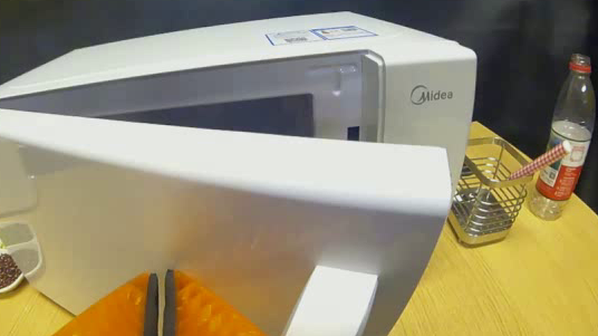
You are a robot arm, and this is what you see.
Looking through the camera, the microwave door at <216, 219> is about 121 millimeters away.
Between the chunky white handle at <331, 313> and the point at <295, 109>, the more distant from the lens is the point at <295, 109>.
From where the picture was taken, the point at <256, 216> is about 115 millimeters away.
